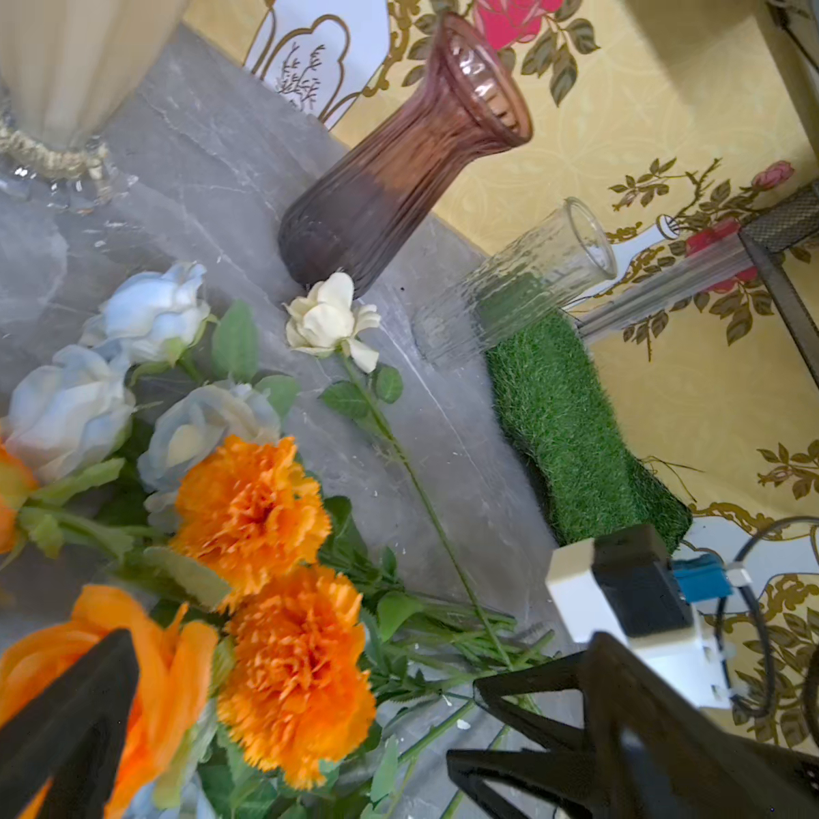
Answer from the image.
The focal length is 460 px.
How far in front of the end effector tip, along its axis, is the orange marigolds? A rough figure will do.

5 centimetres

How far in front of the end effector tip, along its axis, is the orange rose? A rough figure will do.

3 centimetres

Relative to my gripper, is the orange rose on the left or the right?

Left

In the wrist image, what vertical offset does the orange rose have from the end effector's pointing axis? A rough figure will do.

Down: 5 centimetres

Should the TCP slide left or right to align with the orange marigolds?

Left

